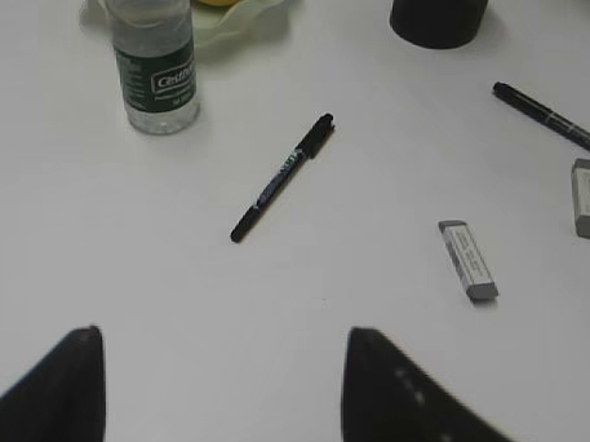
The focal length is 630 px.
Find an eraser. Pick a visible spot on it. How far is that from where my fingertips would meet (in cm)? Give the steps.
Where the fingertips would meet: pixel (222, 390), depth ≈ 12.0 cm
Eraser: pixel (469, 261), depth ≈ 41.0 cm
Ahead = object depth − fingertip depth = 41.0 − 12.0 = 29.0 cm
Right of the fingertips ≈ 16.5 cm
Down from the fingertips ≈ 0.2 cm
Distance = √(ahead² + right² + down²) = √(29.0² + 16.5² + 0.2²) = 33.4 cm
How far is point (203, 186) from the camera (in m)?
0.470
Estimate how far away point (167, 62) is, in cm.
45.3
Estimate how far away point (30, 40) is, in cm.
59.3
